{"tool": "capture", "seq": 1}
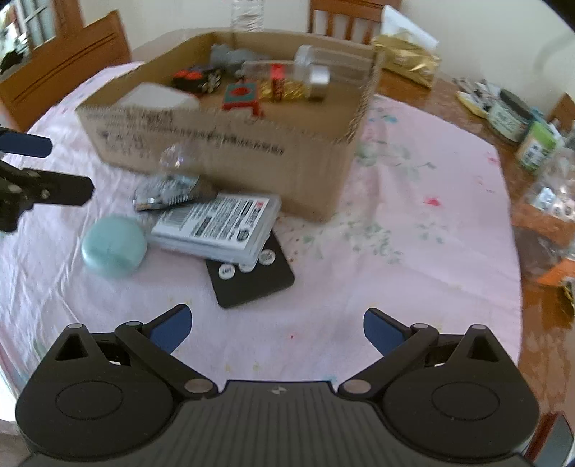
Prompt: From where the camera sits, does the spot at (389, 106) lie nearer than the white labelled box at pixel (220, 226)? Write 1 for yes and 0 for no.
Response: 0

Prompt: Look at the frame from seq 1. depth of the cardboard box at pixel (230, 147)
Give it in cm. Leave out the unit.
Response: 16.0

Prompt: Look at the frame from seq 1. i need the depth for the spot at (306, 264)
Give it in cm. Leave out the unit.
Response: 18.4

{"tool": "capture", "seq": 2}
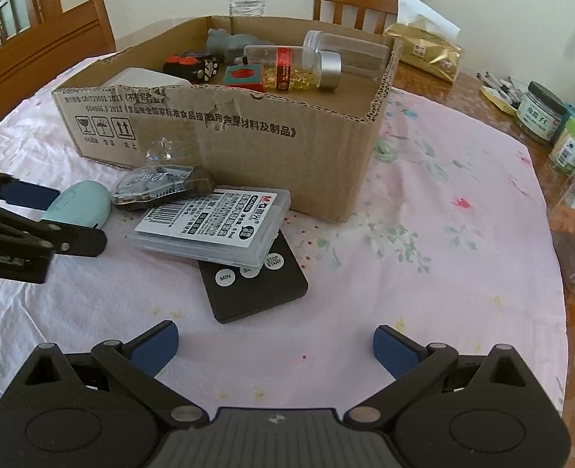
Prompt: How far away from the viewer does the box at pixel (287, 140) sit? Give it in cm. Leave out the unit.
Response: 14.9

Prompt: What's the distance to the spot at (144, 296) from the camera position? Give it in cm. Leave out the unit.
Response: 15.5

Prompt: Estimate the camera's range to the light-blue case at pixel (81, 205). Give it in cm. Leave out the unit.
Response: 17.0

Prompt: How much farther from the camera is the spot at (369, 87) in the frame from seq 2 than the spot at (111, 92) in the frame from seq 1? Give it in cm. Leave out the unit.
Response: 9.6

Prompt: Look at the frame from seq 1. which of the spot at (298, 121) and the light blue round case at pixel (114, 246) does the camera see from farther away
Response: spot at (298, 121)

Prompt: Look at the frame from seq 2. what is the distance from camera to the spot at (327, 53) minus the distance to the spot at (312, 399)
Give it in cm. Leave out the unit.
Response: 12.5

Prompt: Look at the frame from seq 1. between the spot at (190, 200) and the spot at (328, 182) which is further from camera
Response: spot at (190, 200)

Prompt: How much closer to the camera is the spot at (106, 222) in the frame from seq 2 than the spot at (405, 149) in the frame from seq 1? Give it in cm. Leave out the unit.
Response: 6.7

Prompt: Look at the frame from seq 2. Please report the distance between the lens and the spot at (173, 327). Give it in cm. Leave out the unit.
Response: 12.7

